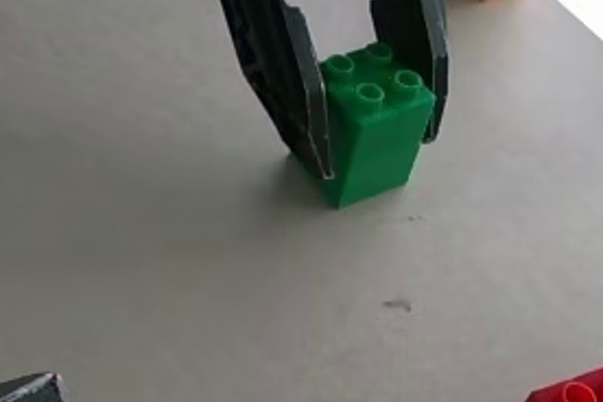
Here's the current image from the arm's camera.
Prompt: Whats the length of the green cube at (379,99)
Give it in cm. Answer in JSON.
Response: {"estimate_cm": 5}

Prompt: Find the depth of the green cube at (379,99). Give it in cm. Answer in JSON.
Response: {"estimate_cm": 25}

